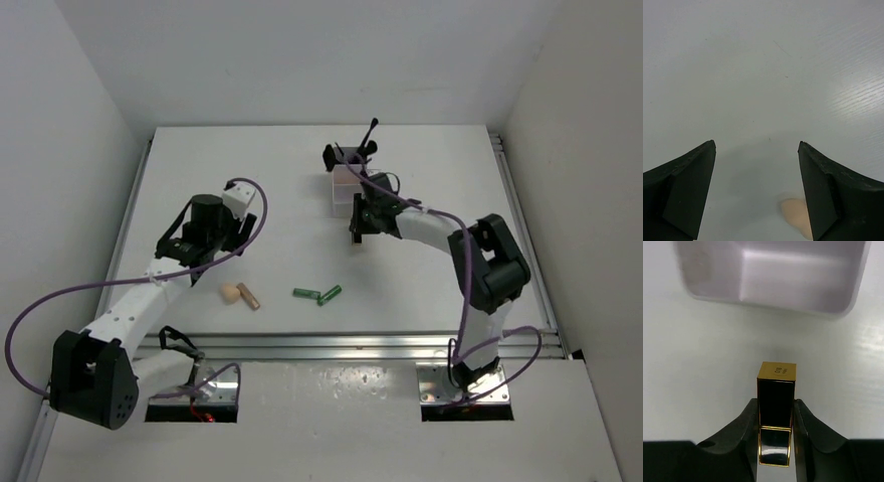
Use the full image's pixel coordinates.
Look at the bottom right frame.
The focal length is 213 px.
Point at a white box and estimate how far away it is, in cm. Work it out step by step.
Position in the image: (766, 278)
Endpoints: (682, 278), (861, 278)
Size in the image = 861 - 682 = 179 px
Real size ~ 14.9 cm
Distance = focal length * real size / size in the image = 213 * 14.9 / 179 = 17.7 cm
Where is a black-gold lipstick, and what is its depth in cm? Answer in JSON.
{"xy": [776, 402], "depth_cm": 12.8}
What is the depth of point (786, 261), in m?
0.16
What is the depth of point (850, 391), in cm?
17.2
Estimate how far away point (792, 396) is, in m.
0.13
